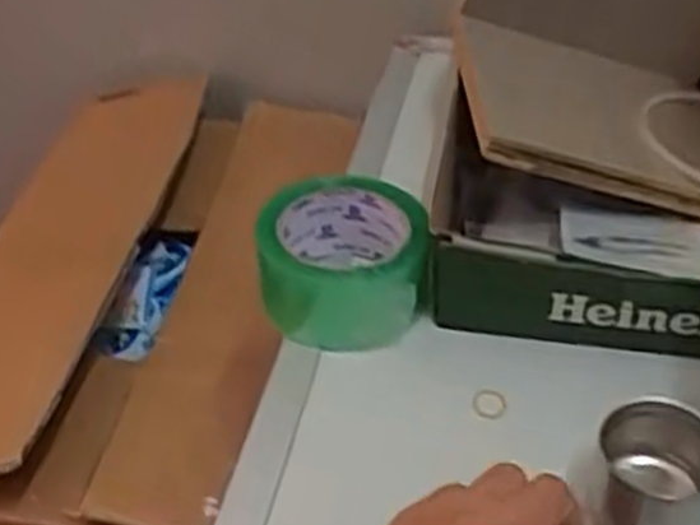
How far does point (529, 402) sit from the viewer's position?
2.074 feet

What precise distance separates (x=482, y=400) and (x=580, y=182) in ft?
0.526

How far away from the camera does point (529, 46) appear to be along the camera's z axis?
0.756 meters

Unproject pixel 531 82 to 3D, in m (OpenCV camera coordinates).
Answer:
(0.152, -0.151, 0.835)

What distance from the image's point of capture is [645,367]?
59.9 cm

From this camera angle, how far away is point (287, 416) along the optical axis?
72.4cm

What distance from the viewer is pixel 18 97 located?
877 mm

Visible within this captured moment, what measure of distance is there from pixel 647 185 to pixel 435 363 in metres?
0.176

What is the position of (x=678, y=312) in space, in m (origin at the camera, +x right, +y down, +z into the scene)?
(0.186, 0.028, 0.564)

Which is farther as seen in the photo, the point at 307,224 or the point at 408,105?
the point at 408,105

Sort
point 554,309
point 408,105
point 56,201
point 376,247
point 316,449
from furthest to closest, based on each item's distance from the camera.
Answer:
1. point 56,201
2. point 408,105
3. point 316,449
4. point 376,247
5. point 554,309

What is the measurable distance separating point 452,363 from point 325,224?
0.121 m

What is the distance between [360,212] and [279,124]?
353 millimetres

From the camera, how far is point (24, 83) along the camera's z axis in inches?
34.13

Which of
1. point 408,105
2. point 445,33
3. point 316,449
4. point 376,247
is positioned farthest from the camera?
point 408,105

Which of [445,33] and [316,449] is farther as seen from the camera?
[445,33]

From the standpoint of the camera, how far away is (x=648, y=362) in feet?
1.957

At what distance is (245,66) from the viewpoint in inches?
42.40

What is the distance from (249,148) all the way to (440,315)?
17.13 inches

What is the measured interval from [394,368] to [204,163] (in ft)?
1.340

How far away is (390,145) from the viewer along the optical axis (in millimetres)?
985

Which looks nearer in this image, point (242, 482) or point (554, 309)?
point (554, 309)

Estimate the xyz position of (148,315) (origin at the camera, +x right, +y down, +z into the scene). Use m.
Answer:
(-0.180, 0.047, 0.890)
